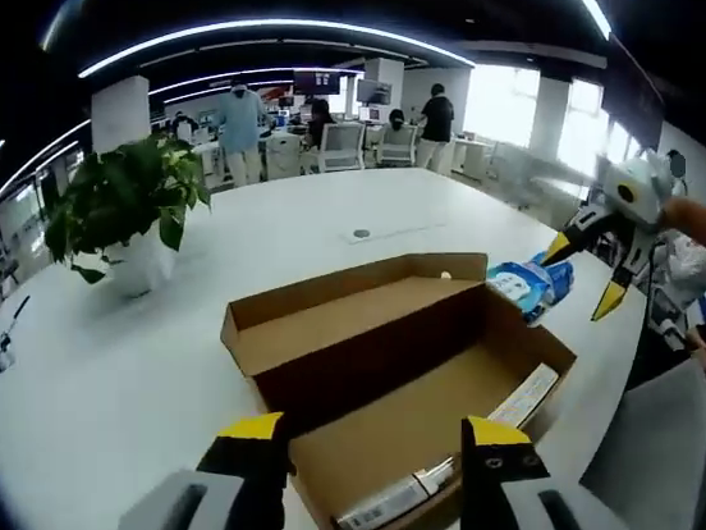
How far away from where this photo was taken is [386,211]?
735 mm

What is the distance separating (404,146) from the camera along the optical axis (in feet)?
10.304

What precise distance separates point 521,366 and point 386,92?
3.974 metres

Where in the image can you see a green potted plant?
(127, 210)

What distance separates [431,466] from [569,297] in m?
0.477

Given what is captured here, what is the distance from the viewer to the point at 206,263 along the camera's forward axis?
500 mm

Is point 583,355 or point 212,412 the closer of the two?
point 212,412

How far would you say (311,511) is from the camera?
4.35 inches

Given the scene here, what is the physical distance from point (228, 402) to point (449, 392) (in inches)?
10.14

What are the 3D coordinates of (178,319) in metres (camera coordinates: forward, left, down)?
(0.363, 0.284, 0.078)

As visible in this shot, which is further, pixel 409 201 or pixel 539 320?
pixel 409 201

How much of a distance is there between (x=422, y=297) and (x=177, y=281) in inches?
17.81

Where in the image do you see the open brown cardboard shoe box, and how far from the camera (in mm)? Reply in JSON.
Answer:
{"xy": [395, 383], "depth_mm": 284}

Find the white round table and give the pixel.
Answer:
[146, 370]

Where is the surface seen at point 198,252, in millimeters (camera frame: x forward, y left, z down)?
(538, 348, -35)

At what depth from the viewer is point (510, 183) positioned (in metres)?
2.570

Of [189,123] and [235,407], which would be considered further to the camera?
[189,123]

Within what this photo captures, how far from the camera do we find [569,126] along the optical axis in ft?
9.298

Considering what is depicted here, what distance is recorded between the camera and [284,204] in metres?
0.774

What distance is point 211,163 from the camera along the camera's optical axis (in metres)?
2.863
